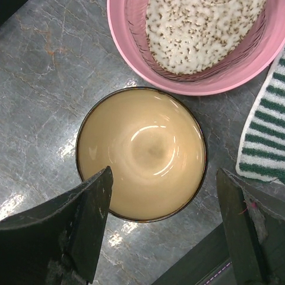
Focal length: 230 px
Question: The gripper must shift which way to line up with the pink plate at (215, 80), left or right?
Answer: Easy: right.

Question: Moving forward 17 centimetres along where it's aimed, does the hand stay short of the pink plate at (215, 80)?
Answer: Nope.

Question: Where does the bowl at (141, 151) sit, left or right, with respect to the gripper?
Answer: The answer is left.

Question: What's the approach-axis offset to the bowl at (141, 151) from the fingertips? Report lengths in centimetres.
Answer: Estimated 9.1 centimetres.

